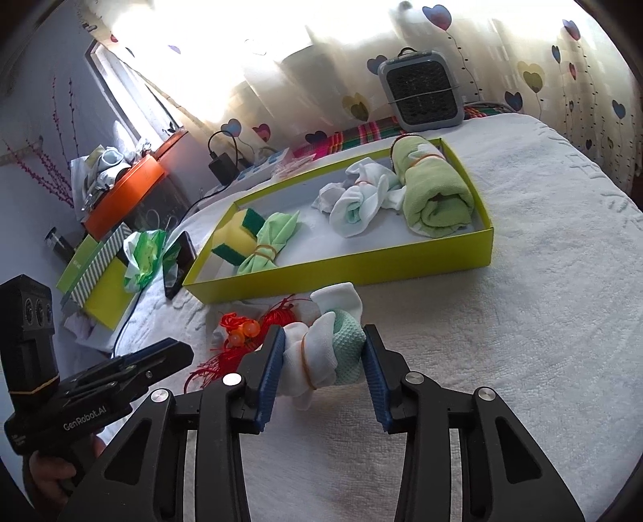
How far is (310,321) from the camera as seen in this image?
17.7 centimetres

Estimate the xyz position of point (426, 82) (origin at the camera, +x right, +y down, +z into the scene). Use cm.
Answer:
(15.8, -27.5, 26.1)

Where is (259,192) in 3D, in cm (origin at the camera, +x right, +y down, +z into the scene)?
(-7.8, -10.1, 30.5)

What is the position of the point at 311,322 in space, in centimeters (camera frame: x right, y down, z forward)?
(-0.6, 3.8, 17.6)

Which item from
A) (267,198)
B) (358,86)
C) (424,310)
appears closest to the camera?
(424,310)

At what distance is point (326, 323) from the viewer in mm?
113

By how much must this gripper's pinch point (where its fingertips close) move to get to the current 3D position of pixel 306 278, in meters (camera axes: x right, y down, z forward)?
(-0.011, -0.030, 0.050)

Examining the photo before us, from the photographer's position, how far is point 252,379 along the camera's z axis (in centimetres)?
7.9

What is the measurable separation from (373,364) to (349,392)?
0.06 meters

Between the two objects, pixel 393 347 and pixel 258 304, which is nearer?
pixel 393 347

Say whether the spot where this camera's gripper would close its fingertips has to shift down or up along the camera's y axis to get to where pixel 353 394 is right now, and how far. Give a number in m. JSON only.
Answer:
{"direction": "down", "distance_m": 0.036}

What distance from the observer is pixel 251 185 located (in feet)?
1.59

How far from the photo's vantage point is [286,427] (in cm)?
13.1

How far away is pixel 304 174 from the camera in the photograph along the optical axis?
0.28 metres

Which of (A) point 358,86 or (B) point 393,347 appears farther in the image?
(A) point 358,86

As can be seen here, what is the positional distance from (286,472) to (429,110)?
0.45 m

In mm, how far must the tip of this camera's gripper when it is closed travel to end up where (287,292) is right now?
78

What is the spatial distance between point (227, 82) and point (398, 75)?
0.38m

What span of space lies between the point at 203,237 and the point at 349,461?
388 mm

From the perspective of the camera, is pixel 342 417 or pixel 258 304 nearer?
pixel 342 417

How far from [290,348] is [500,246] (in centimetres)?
15.6

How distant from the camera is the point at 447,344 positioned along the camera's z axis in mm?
123

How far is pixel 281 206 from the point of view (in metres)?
0.31

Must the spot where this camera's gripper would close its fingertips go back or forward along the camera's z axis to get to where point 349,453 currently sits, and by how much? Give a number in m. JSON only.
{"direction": "back", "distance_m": 0.024}

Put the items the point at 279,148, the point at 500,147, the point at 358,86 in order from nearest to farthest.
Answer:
the point at 500,147
the point at 358,86
the point at 279,148

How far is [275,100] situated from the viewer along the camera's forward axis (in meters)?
0.42

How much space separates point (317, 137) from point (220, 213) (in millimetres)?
273
